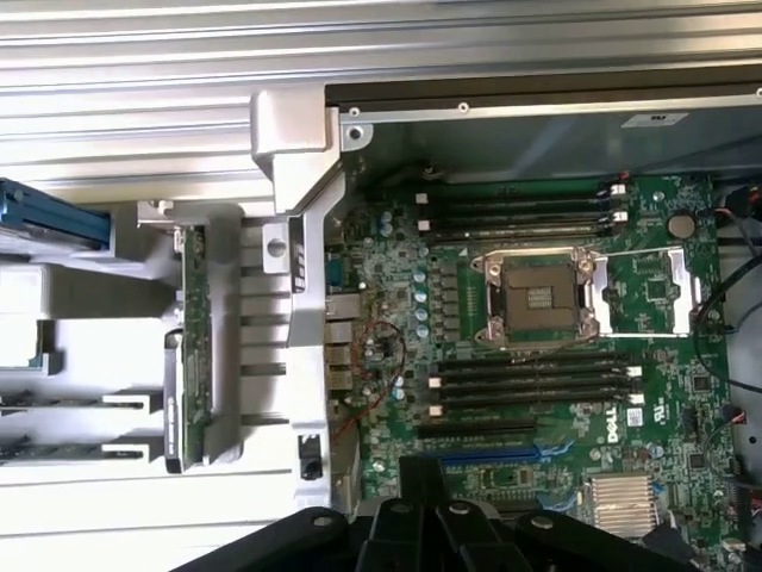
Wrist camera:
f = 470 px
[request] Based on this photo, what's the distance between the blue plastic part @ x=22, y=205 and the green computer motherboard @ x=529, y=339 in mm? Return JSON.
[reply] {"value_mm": 341}
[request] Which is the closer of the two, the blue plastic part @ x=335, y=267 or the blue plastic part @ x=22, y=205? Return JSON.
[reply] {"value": "blue plastic part @ x=22, y=205"}
